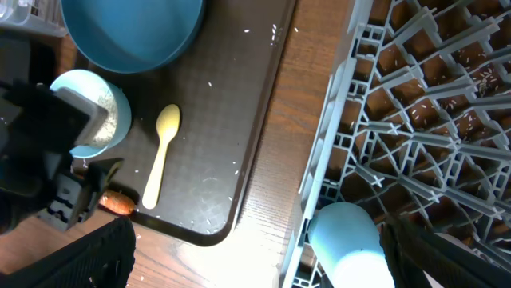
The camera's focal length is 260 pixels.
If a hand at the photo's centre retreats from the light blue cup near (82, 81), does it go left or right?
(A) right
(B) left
A
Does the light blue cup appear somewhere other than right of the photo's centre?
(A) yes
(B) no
A
